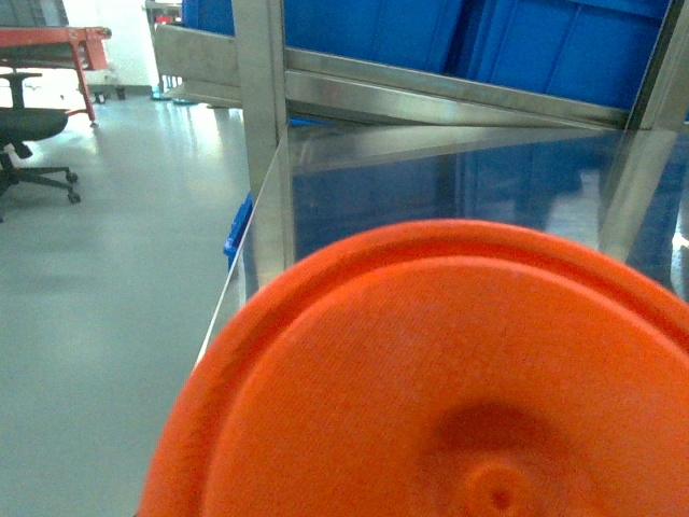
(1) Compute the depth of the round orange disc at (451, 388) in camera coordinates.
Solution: 6.6 cm.
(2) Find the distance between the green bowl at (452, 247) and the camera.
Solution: Green bowl not visible.
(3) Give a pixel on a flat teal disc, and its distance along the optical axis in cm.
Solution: Not in frame.
